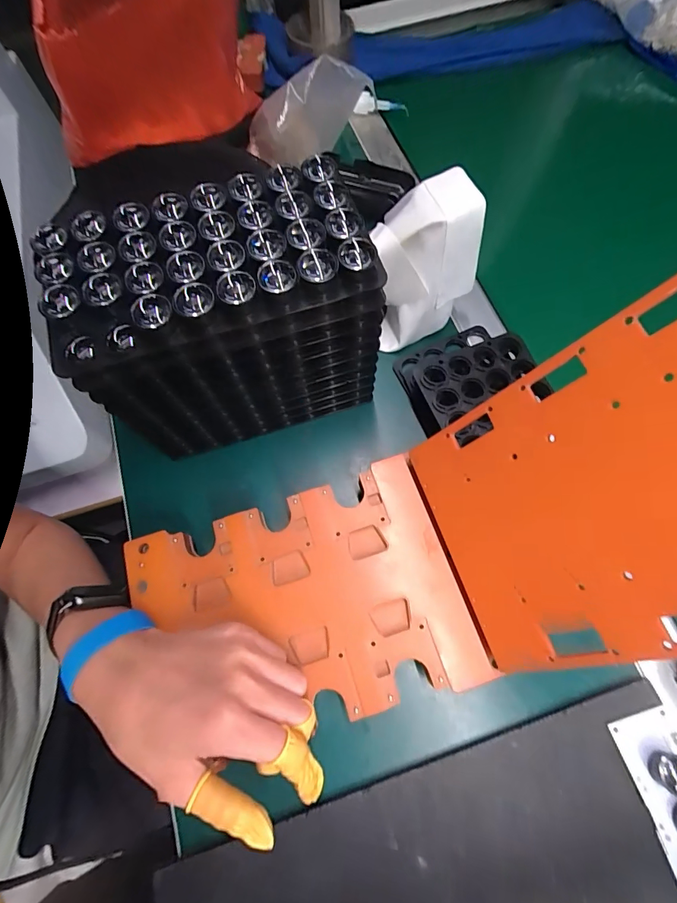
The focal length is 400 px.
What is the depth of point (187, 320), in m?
0.252
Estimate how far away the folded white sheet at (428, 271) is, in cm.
35.1
